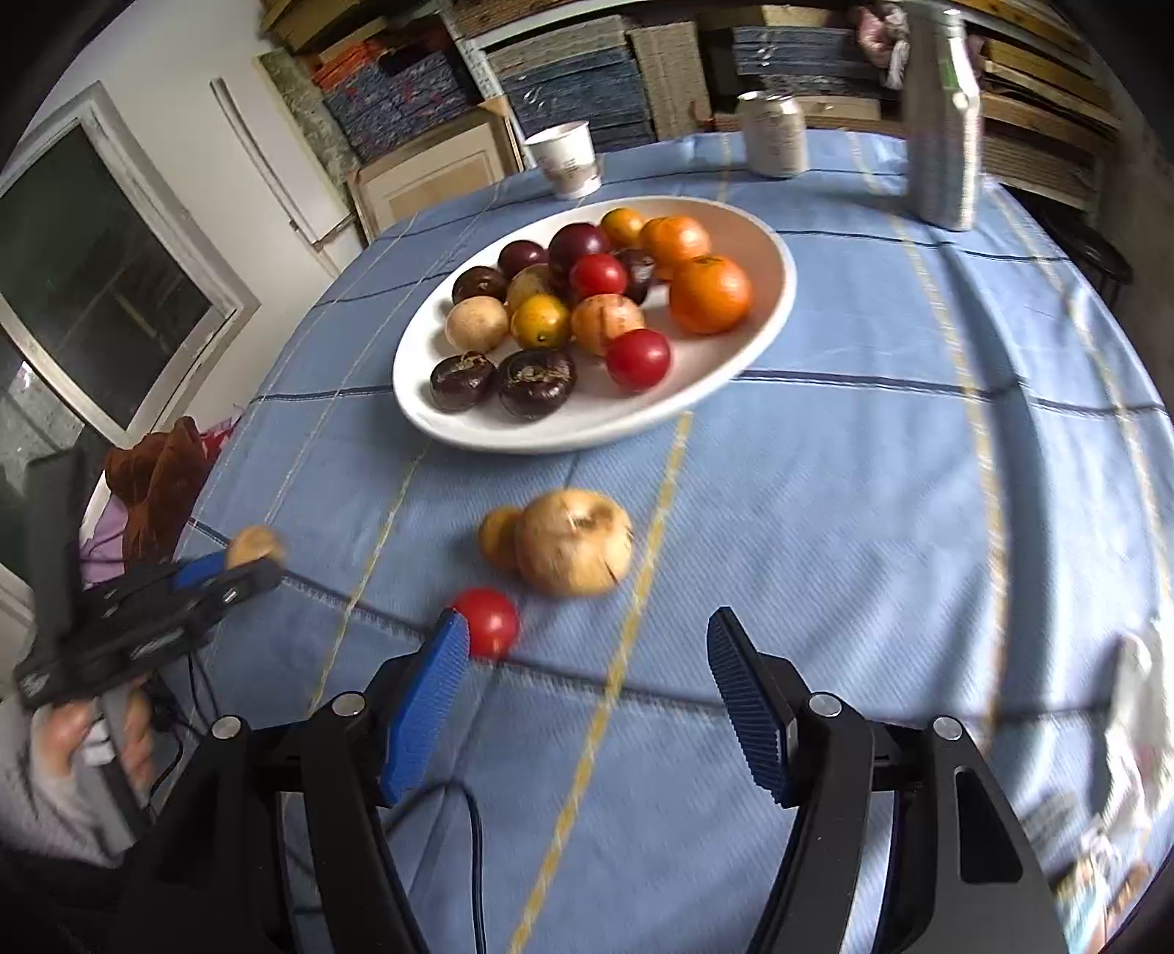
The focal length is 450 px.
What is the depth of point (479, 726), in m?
0.17
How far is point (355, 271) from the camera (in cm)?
53.3
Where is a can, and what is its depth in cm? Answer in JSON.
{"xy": [780, 144], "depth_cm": 30.0}
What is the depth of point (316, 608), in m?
0.24
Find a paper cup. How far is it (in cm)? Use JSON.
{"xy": [564, 153], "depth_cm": 37.5}
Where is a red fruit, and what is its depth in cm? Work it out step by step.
Pixel: (491, 617)
Endpoints: (476, 588), (502, 657)
Size in pixels = √((502 − 476)² + (657 − 588)²) = 74 px
Physical size ≈ 3.0 cm
Distance from the camera = focal length × physical size / size in pixels = 450 × 3.0 / 74 = 18.2 cm
